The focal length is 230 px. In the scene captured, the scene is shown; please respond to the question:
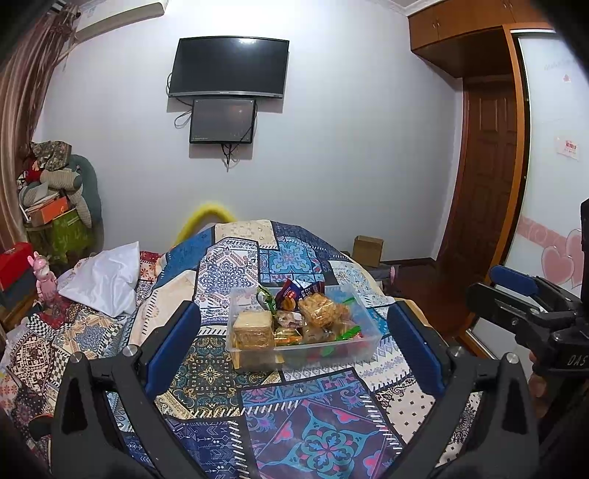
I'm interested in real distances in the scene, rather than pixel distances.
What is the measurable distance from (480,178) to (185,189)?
2.35 m

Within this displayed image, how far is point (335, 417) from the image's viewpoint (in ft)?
0.81

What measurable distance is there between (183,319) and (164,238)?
1.58m

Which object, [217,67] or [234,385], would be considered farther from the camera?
[217,67]

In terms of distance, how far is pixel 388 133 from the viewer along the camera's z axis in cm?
150.2

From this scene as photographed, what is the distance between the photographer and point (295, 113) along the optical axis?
131.6 cm

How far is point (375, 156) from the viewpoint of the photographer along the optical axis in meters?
1.55

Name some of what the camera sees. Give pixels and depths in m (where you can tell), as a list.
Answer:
- snacks (294, 320): 0.362 m
- TV (228, 66): 1.028 m
- patchwork tablecloth (228, 258): 0.619 m
- box (363, 317): 0.399 m
- cloth (312, 423): 0.239 m
- clear plastic bin (363, 340)

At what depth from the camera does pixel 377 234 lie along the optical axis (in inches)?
72.14

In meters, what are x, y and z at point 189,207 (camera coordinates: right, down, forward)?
(-0.707, -0.201, 1.386)

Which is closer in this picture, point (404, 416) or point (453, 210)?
point (404, 416)

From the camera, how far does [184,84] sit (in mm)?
1007

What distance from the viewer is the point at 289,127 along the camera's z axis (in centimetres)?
134.6

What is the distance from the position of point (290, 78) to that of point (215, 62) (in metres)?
0.50

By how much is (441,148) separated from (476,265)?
43.50 inches

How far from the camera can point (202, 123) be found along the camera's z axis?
113.7 cm

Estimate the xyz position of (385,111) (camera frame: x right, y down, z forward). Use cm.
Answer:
(69.0, -96.7, 143.0)

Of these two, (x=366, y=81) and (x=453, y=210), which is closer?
(x=366, y=81)
